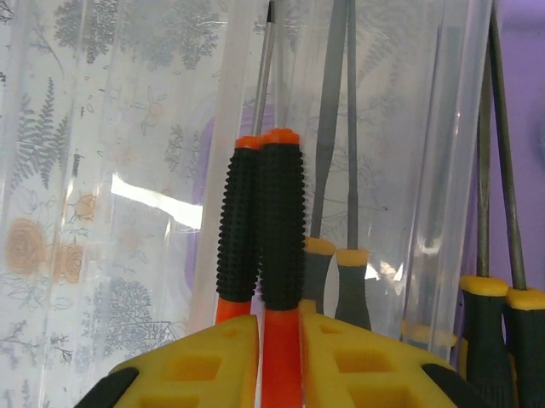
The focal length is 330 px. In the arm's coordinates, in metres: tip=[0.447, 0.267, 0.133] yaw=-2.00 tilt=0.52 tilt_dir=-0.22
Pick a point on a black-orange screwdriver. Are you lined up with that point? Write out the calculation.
Black-orange screwdriver: pixel (281, 221)
Where the gripper would land: (279, 330)
Offset right in the image ≈ 0.002 m
Offset up in the image ≈ 0.031 m
Image right, in the arm's axes = (cos(yaw), sin(yaw)) = (cos(-2.00), sin(-2.00)) = (-0.416, -0.909)
Image up, in the arm's axes = (-sin(yaw), cos(yaw)) = (0.909, -0.416)
Move = offset right * image right + offset up * image up = 0.002 * (-0.416, -0.909) + 0.031 * (0.909, -0.416) = (0.027, -0.015) m
Goal = tip + move = (0.447, 0.267) + (0.027, -0.015) = (0.474, 0.252) m
Length of the move = sqrt(0.027^2 + (-0.015)^2) = 0.031 m
Lined up (within 0.02 m)? 0.031 >= 0.02, so no
